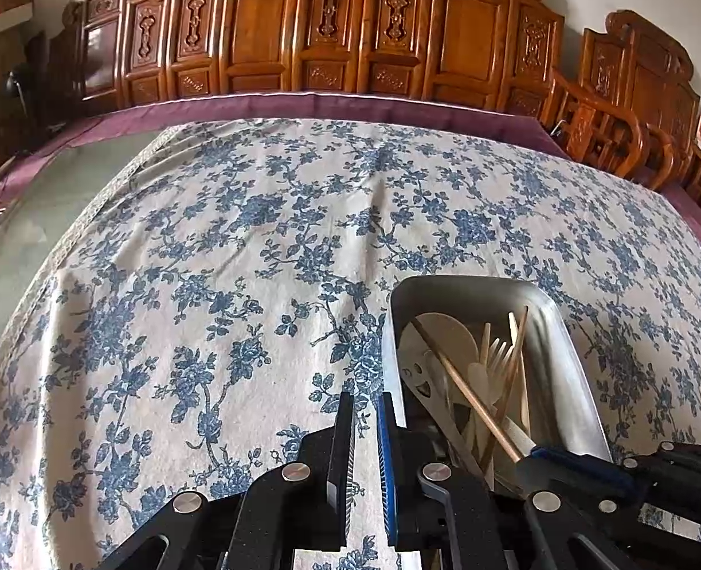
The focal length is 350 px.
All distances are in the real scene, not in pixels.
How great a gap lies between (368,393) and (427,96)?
1.127 meters

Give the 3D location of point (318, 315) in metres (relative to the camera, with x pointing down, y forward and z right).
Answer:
(0.023, 0.269, -0.024)

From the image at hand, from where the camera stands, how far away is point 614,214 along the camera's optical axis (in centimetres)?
43.9

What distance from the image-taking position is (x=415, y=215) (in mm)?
368

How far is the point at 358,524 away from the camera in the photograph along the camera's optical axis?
166mm

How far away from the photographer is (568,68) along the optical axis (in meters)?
0.944

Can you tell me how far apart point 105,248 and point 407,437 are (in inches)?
14.82

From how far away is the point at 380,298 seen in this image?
0.284 m

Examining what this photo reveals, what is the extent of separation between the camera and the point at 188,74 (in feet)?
3.365

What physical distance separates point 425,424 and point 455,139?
1.614 feet

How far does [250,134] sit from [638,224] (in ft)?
2.110

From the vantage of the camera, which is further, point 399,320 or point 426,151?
point 426,151

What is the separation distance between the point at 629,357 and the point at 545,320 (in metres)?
0.135

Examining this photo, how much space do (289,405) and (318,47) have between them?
1.167 m

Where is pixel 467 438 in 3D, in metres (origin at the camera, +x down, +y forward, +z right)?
(0.089, 0.184, 0.068)

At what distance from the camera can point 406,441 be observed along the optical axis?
0.090 m

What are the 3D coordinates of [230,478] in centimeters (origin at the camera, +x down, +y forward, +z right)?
(11.4, 18.0, -7.4)

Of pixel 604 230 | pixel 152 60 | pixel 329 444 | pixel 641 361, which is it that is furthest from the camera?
pixel 152 60

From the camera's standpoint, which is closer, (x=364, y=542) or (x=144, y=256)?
(x=364, y=542)

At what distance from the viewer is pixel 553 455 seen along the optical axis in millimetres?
122

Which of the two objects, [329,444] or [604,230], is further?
[604,230]

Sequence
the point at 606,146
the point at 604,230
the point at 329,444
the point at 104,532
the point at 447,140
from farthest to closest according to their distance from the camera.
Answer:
the point at 606,146, the point at 447,140, the point at 604,230, the point at 104,532, the point at 329,444

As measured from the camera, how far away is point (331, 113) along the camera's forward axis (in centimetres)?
88.7
